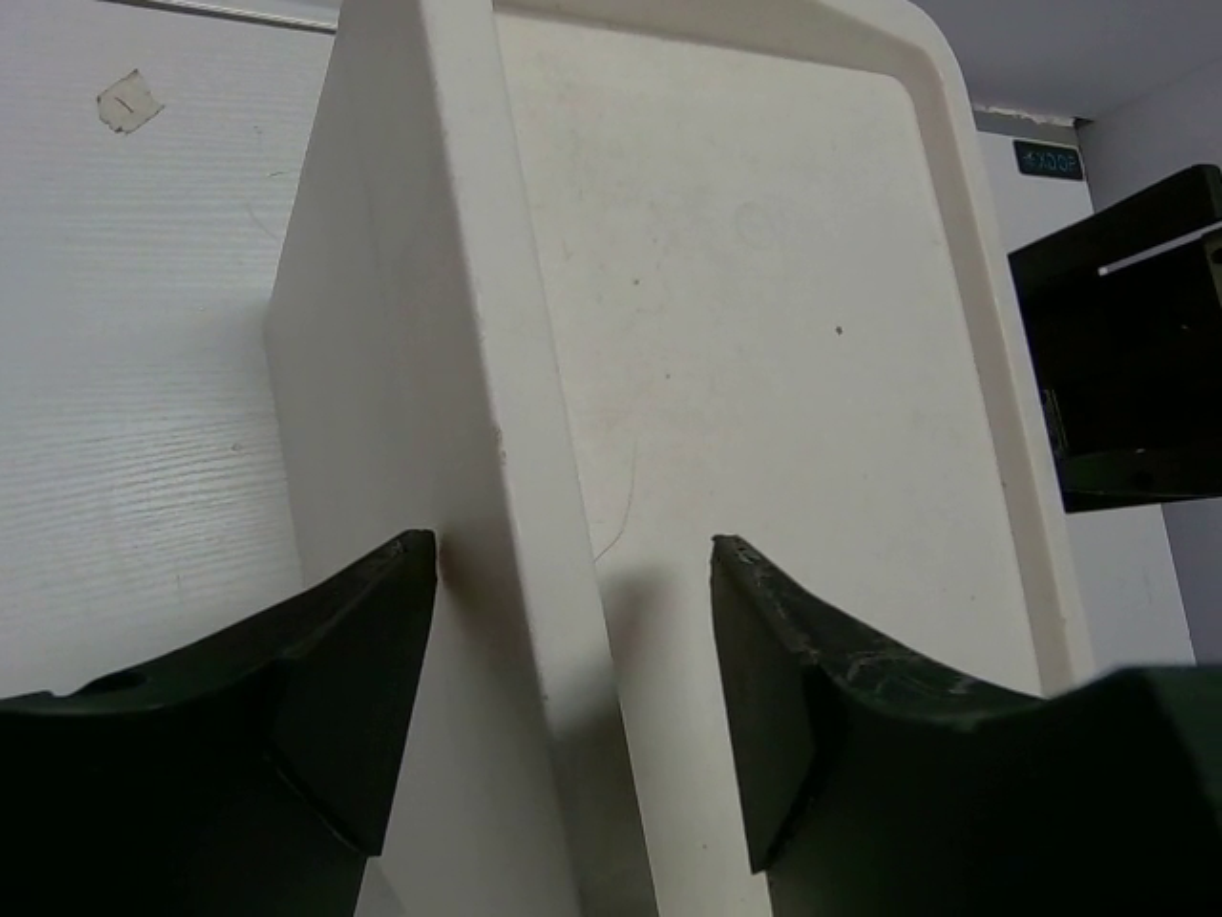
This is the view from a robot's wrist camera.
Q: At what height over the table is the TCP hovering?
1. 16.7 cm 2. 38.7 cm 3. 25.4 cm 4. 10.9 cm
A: 3
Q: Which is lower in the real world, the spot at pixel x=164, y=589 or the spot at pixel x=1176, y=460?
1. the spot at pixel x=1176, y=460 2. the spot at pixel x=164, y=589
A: 2
